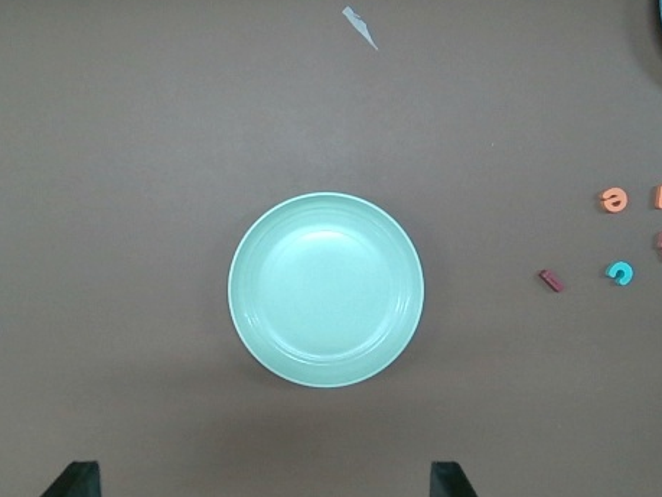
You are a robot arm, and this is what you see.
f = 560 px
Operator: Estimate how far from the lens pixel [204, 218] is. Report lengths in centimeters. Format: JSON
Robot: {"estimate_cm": 57.9}
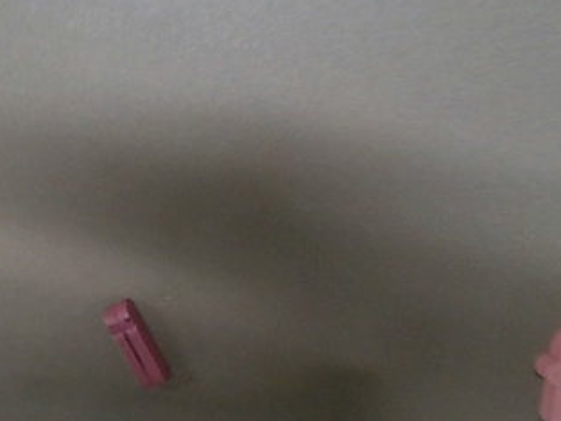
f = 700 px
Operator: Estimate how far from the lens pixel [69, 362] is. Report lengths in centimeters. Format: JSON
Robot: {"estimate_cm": 20.8}
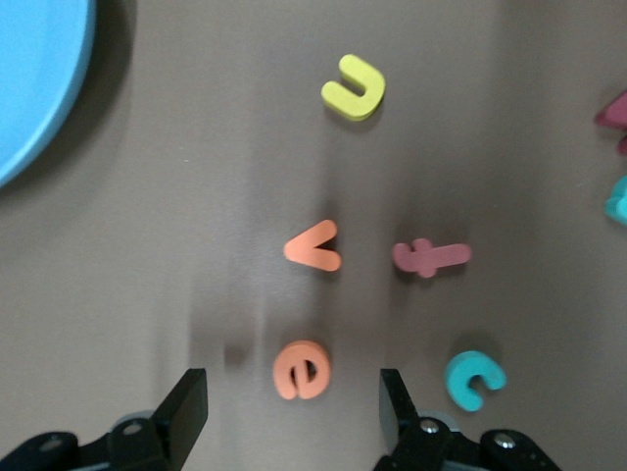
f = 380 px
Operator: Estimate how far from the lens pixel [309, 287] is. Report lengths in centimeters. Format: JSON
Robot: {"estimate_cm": 17.6}
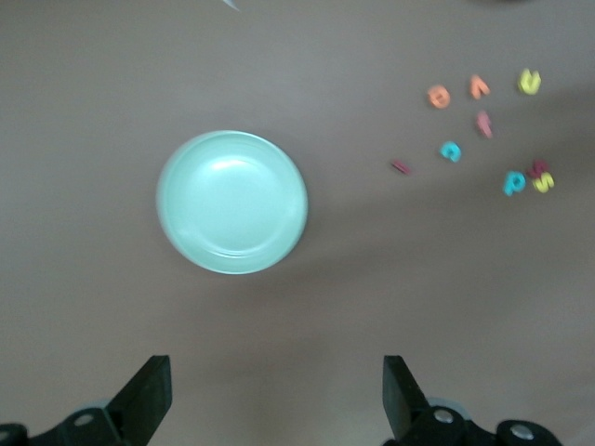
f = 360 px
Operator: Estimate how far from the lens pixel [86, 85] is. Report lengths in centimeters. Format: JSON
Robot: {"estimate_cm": 47.7}
